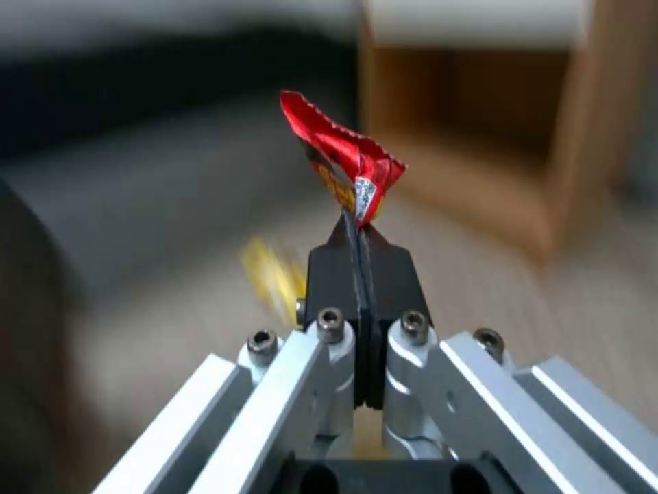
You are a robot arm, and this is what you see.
the point at (16, 27) range from camera - 381 mm
